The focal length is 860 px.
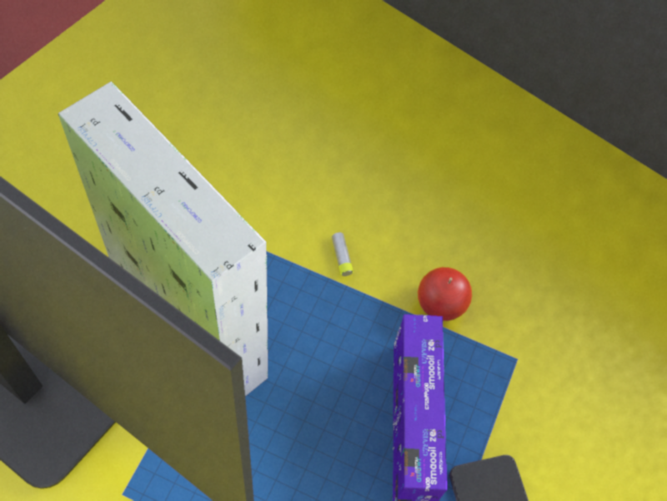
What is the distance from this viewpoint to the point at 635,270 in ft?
3.310

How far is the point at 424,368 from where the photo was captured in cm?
84.1

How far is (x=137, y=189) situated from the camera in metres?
0.670

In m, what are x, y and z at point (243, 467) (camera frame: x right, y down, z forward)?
(-0.056, 0.134, 0.535)

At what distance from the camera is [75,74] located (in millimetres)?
1094

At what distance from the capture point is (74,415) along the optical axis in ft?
2.874

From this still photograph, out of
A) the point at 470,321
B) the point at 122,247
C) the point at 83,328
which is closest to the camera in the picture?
the point at 83,328

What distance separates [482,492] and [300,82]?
0.554 metres

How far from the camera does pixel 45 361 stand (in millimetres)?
754

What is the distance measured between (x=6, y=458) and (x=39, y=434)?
0.038 m

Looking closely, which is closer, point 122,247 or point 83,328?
point 83,328

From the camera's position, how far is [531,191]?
105.3 cm

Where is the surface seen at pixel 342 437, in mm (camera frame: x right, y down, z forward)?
(9, 193, 893)

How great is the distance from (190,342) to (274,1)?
870 mm

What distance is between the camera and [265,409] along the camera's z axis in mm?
901

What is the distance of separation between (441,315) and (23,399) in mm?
440

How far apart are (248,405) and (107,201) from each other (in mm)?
275

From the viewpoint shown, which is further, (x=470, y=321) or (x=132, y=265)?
(x=470, y=321)

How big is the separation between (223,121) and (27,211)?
0.675m

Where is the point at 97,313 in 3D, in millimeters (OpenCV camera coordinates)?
(-130, 35, 473)

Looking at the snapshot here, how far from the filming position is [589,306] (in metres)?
0.983

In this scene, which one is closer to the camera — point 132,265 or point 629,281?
point 132,265

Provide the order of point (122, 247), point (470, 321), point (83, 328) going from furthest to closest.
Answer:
point (470, 321) > point (122, 247) > point (83, 328)
